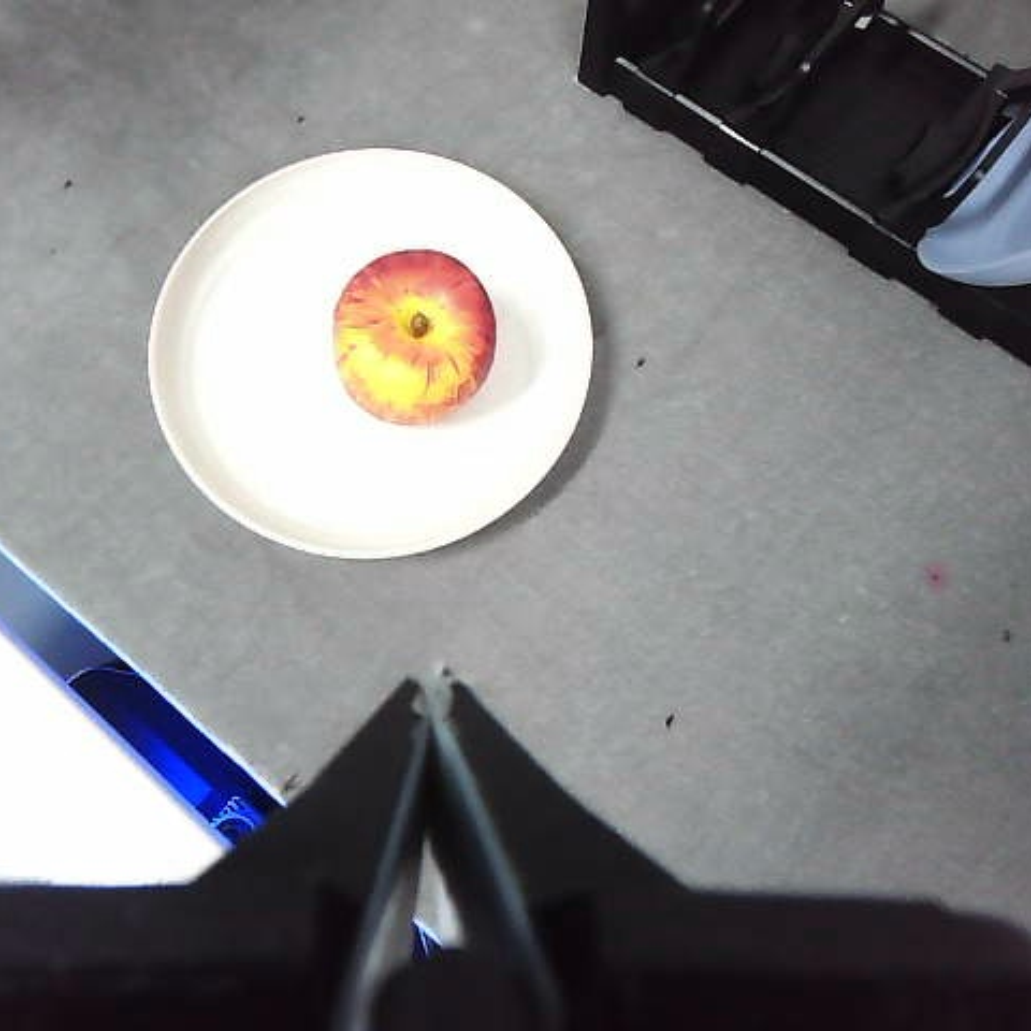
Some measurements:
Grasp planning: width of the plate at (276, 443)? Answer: about 8.1 inches
